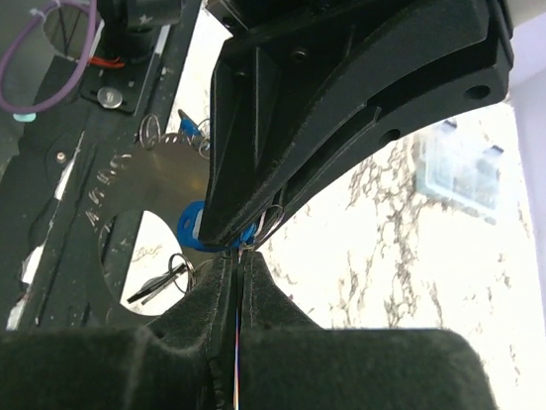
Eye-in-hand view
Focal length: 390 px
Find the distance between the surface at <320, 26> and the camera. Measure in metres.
The photo places the surface at <320, 26> at a depth of 0.131 metres.
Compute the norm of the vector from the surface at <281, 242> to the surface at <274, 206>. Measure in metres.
The distance from the surface at <281, 242> to the surface at <274, 206> is 0.385 metres.
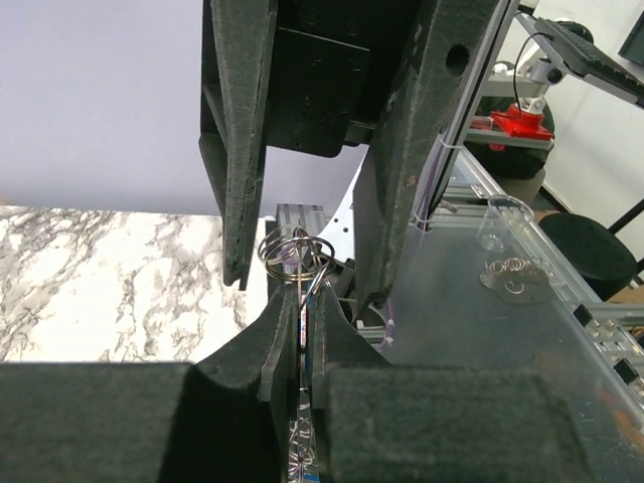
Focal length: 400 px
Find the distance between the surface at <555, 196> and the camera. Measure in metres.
The photo places the surface at <555, 196> at a depth of 2.679 metres.
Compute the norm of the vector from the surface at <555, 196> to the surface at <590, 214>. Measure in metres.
The distance from the surface at <555, 196> to the surface at <590, 214> is 0.280 metres.
